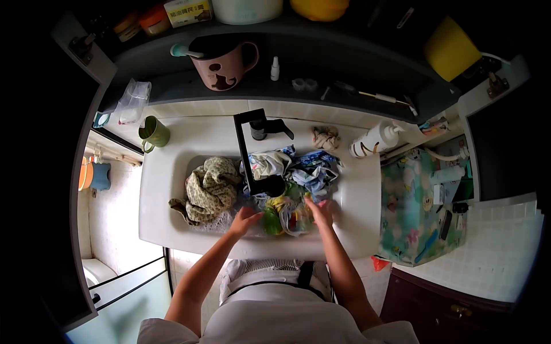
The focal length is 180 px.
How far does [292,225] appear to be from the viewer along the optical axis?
1.872 feet

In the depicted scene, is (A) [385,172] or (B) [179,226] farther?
(A) [385,172]

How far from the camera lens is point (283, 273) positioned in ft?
1.232

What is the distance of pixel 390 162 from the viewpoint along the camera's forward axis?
825mm

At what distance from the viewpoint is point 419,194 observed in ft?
1.994

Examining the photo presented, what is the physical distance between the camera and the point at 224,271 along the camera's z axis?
475 millimetres

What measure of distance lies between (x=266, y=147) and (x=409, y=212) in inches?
28.14

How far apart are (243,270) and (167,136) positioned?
1.680 ft

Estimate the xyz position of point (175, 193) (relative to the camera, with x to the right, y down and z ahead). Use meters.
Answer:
(-0.359, 0.079, 0.524)

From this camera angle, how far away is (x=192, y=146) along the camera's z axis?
54.7 cm

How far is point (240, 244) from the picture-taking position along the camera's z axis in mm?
522

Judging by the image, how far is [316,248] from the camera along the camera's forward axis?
53.3 cm

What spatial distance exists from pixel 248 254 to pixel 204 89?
1.564 feet

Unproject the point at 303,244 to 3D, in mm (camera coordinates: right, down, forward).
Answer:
(76, 244, 542)

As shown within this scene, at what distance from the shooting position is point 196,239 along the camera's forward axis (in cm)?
52.9

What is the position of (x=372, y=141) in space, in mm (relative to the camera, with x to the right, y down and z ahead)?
(265, -83, 453)

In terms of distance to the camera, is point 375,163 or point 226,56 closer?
point 226,56

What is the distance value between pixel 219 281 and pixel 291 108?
590mm

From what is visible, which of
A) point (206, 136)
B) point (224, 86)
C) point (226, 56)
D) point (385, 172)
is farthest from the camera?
point (385, 172)

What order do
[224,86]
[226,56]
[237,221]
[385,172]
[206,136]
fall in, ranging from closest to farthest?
[226,56], [224,86], [237,221], [206,136], [385,172]

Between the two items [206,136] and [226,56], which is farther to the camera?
[206,136]

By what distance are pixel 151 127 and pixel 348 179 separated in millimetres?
716

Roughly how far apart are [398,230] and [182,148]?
101.5 centimetres
